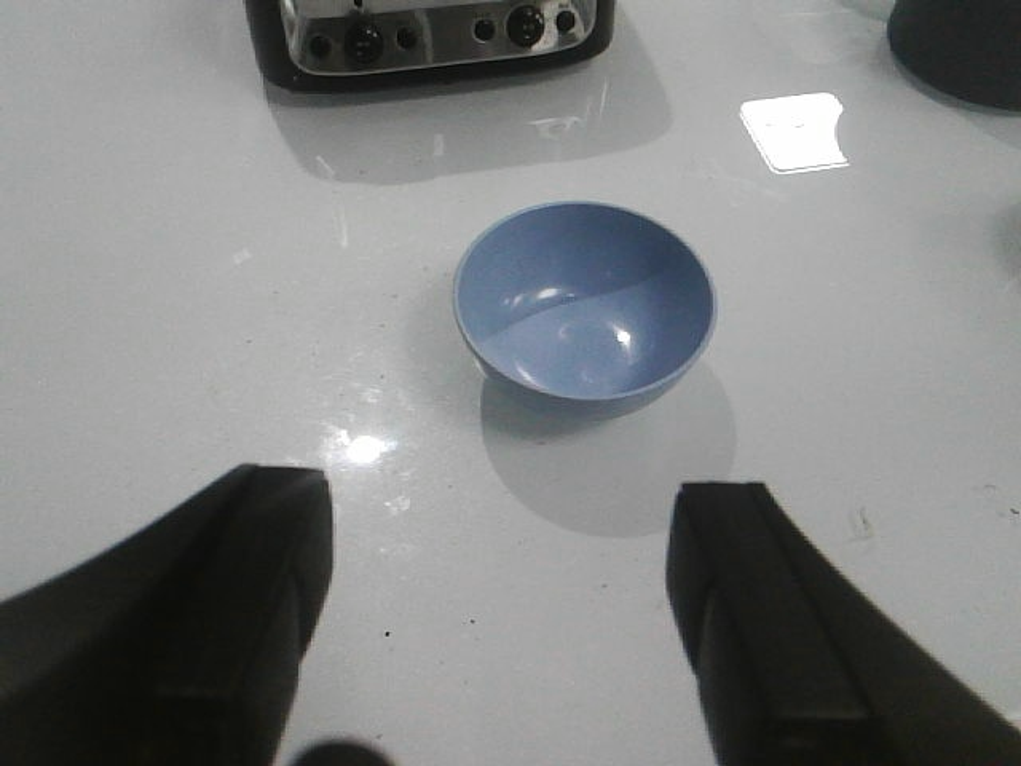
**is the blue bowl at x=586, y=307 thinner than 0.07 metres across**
no

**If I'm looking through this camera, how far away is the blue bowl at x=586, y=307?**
I'd say 458 millimetres.

